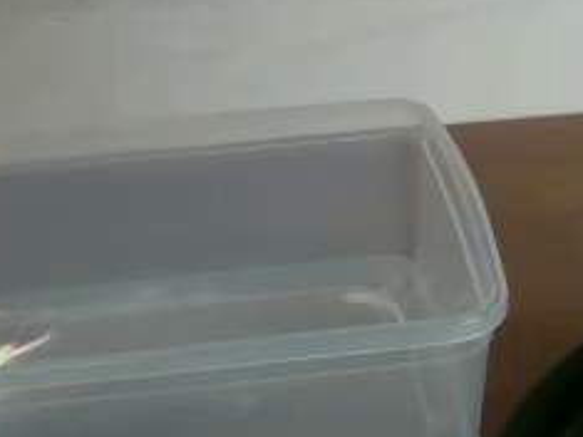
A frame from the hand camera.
1. In this picture, how far from the camera is the point at 356,227? Give it in centimeters. Round it.
42
2. Distance of the point at 85,13 from camera < 30 centimeters?
No.
3. Estimate the camera's range to the point at 212,182. Give it in centimeters. Round it.
41
4. Need depth of the point at 408,199 from the camera. Give it in centimeters. Round it.
40
5. Roughly how far is the point at 85,13 from the point at 356,227 in the actual scene? Give it in centimeters. Round it.
29
6. The point at 514,177 and the point at 236,98: which one is nearer to the camera?
point at 514,177
